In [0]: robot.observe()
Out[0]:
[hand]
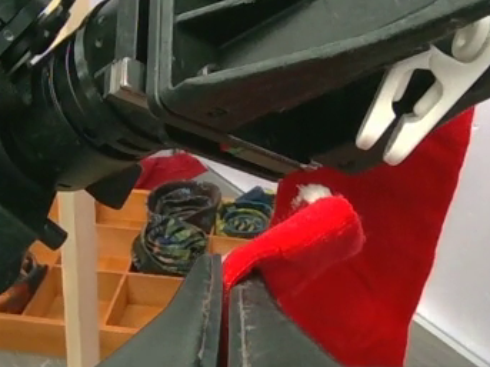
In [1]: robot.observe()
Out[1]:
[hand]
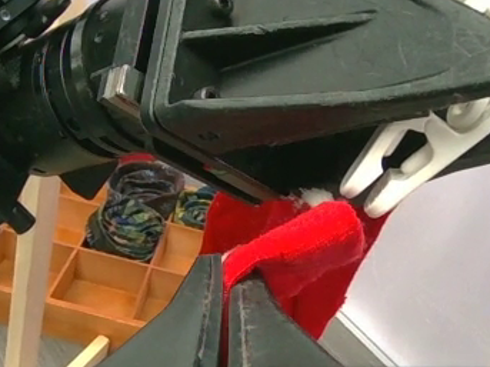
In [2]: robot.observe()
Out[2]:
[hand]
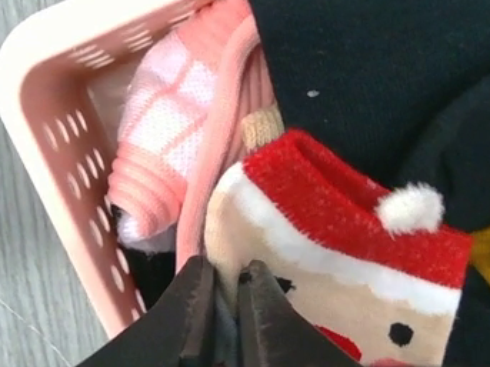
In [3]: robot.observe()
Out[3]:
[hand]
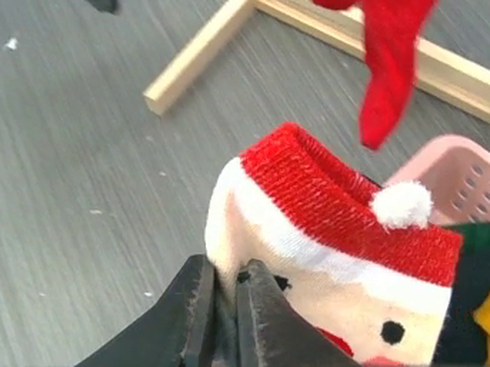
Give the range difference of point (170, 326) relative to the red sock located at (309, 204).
Roughly -4.4 centimetres

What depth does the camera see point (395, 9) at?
Roughly 23.2 centimetres

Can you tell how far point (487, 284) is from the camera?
Roughly 33.6 centimetres

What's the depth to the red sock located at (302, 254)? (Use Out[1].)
Roughly 12.7 centimetres

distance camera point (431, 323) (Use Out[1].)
Roughly 66.9 centimetres

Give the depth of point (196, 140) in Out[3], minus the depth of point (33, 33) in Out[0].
25.9 centimetres

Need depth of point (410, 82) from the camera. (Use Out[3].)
Roughly 24.7 centimetres

